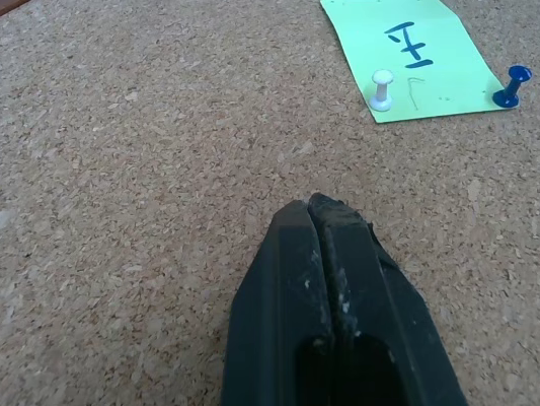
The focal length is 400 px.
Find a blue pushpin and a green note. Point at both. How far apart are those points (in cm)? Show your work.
Blue pushpin: pixel (506, 97), depth ≈ 13.4 cm
Green note: pixel (404, 34), depth ≈ 16.0 cm
Gap across the image ≈ 4.1 cm
Depth gap = 16.0 − 13.4 = 2.6 cm
Total distance = √(gap across the image² + depth gap²) = √(4.1² + 2.6²) = 4.9 cm
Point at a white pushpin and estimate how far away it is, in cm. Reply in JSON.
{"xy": [382, 100], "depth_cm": 13.2}
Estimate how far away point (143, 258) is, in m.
0.099
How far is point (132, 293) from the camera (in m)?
0.093
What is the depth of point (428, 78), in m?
0.144
